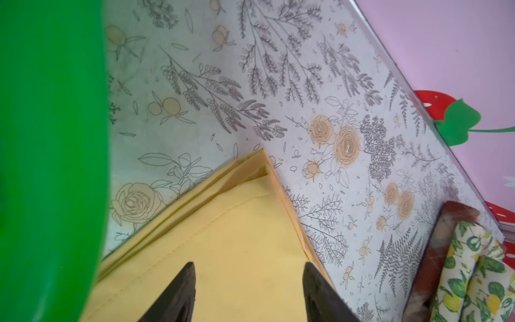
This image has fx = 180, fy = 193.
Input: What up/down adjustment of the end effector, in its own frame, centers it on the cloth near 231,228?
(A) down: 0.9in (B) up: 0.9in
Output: (A) down: 0.9in
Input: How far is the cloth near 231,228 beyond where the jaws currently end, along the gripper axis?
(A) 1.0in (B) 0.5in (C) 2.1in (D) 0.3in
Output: (C) 2.1in
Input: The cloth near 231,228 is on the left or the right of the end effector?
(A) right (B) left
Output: (B) left
